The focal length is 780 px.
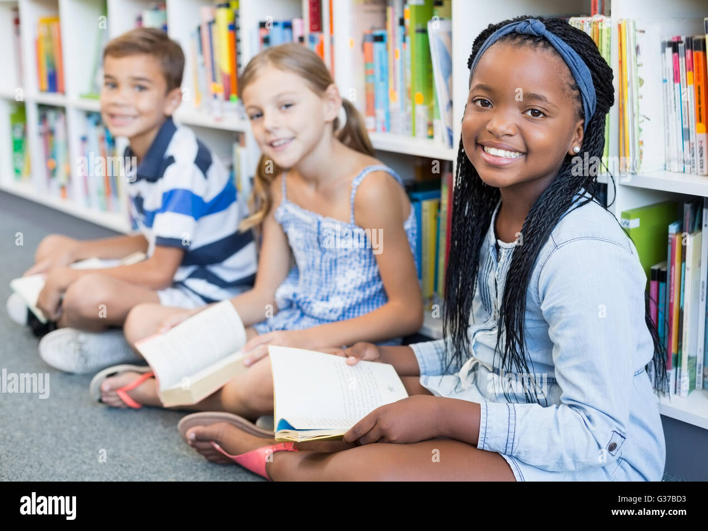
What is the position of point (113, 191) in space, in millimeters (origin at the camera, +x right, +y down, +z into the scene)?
(-718, -220, 2322)

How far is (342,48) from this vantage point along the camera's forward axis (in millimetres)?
1506

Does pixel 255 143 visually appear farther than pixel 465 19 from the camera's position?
Yes

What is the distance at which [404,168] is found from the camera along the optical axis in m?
1.64

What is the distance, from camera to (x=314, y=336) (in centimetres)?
127

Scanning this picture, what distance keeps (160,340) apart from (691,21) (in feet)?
3.20

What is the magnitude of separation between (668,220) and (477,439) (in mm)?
508

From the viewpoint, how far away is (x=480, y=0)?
1265 millimetres

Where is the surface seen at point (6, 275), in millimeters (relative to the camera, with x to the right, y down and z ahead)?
(-1020, 29, 2286)

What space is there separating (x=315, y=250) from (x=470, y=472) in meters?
0.60

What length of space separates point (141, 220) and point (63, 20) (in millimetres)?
921

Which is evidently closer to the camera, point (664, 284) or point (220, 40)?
point (664, 284)

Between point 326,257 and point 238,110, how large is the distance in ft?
1.89

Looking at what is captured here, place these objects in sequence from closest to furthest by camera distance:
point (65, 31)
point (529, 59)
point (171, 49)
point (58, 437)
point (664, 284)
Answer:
point (529, 59) < point (664, 284) < point (58, 437) < point (171, 49) < point (65, 31)

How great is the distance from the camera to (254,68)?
1.37m

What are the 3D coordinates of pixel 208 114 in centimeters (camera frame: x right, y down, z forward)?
(-36, -37, 193)

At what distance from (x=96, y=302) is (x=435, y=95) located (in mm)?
758

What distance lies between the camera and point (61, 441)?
1.33 m

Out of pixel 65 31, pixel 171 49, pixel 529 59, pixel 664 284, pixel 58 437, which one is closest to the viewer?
pixel 529 59

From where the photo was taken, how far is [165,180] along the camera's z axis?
1.59m

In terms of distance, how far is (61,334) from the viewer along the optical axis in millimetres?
1611

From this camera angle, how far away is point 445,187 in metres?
1.46

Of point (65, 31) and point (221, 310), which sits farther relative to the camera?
point (65, 31)
